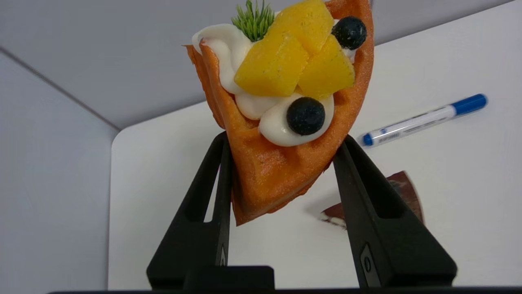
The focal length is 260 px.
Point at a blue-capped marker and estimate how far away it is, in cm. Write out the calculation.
Location: (470, 104)
Edges: (363, 142), (486, 99)
Apparent size = √((486 - 363)² + (142 - 99)²) = 130 px
True size ≈ 14.8 cm
Distance = focal length · true size / apparent size = 260 · 14.8 / 130 = 29.6 cm
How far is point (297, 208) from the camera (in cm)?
30.9
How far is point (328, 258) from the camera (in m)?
0.280
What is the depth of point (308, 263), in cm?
28.3
